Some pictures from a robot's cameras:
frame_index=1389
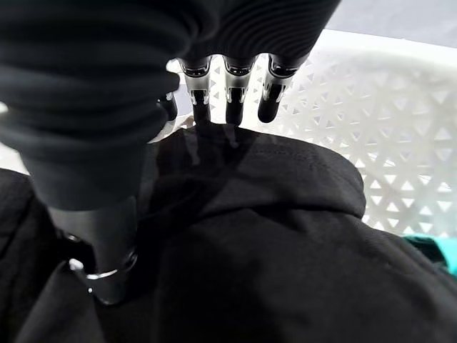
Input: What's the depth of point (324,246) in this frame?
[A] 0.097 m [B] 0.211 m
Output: A
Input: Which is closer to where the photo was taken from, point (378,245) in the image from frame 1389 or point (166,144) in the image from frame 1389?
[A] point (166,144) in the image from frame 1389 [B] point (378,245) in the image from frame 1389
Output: B
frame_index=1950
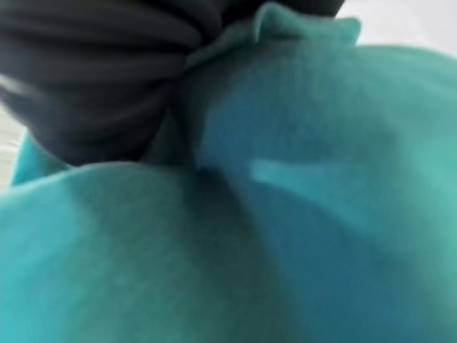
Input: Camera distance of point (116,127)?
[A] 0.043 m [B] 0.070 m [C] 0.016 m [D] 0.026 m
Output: B
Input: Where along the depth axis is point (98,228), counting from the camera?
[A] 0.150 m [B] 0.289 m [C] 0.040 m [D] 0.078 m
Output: C
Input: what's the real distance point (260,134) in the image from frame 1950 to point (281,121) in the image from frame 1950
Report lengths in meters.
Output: 0.006 m.
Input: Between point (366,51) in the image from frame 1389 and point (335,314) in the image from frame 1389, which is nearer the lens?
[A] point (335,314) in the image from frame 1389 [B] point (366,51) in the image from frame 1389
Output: A
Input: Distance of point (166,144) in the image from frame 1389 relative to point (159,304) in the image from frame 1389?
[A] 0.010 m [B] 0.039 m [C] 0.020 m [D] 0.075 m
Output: D
